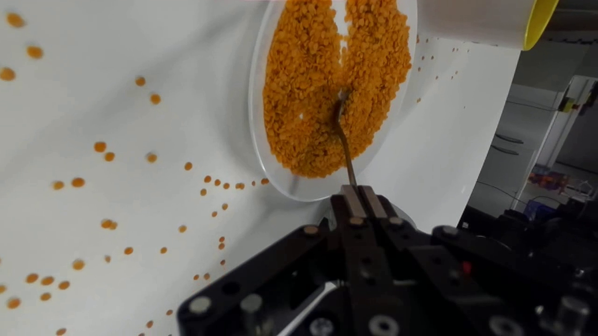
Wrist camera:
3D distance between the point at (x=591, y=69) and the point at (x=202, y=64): 246.9 cm
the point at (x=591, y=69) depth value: 183.2 cm
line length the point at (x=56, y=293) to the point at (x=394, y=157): 33.6 cm
